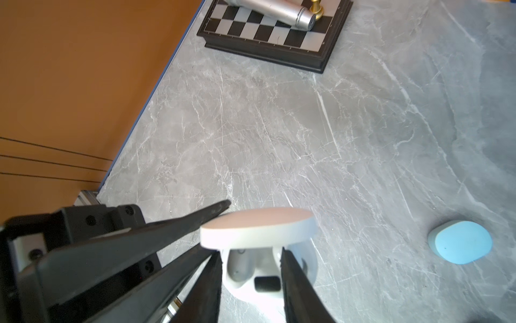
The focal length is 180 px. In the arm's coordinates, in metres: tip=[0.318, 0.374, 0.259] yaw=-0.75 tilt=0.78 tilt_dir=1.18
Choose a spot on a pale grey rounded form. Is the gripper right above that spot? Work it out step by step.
Pale grey rounded form: pixel (237, 266)
Going straight down, the gripper lands at: (258, 257)
Error right in the image ≈ -0.012 m
Error up in the image ≈ -0.005 m
Image right, in the arm's axes = (cos(yaw), sin(yaw)) = (cos(-0.75), sin(-0.75)) = (0.732, -0.682)
Image up, in the arm's axes = (-sin(yaw), cos(yaw)) = (0.682, 0.732)
Move = error right * image right + error up * image up = -0.012 * (0.732, -0.682) + (-0.005) * (0.682, 0.732) = (-0.012, 0.005) m
New position = tip + move = (0.318, 0.374) + (-0.012, 0.005) = (0.306, 0.379) m
Distance to move = sqrt((-0.012)^2 + 0.005^2) = 0.013 m
Lined up (within 0.02 m)? 0.013 < 0.02, so yes
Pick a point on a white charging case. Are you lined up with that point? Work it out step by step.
White charging case: pixel (268, 275)
Going straight down, the gripper lands at: (258, 257)
Error right in the image ≈ 0.005 m
Error up in the image ≈ -0.009 m
Image right, in the arm's axes = (cos(yaw), sin(yaw)) = (cos(-0.75), sin(-0.75)) = (0.732, -0.682)
Image up, in the arm's axes = (-sin(yaw), cos(yaw)) = (0.682, 0.732)
Move = error right * image right + error up * image up = 0.005 * (0.732, -0.682) + (-0.009) * (0.682, 0.732) = (-0.002, -0.010) m
New position = tip + move = (0.318, 0.374) + (-0.002, -0.010) = (0.316, 0.364) m
Distance to move = sqrt((-0.002)^2 + (-0.010)^2) = 0.010 m
Lined up (within 0.02 m)? 0.010 < 0.02, so yes
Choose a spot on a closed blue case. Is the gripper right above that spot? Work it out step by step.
Closed blue case: pixel (460, 241)
Going straight down, the gripper lands at: (258, 257)
Error right in the image ≈ 0.203 m
Error up in the image ≈ -0.012 m (measured in the arm's xy plane; from this camera angle, the point appears above the landing spot)
Image right, in the arm's axes = (cos(yaw), sin(yaw)) = (cos(-0.75), sin(-0.75)) = (0.732, -0.682)
Image up, in the arm's axes = (-sin(yaw), cos(yaw)) = (0.682, 0.732)
Move = error right * image right + error up * image up = 0.203 * (0.732, -0.682) + (-0.012) * (0.682, 0.732) = (0.140, -0.147) m
New position = tip + move = (0.318, 0.374) + (0.140, -0.147) = (0.458, 0.227) m
Distance to move = sqrt(0.140^2 + (-0.147)^2) = 0.203 m
Lined up (within 0.02 m)? 0.203 >= 0.02, so no
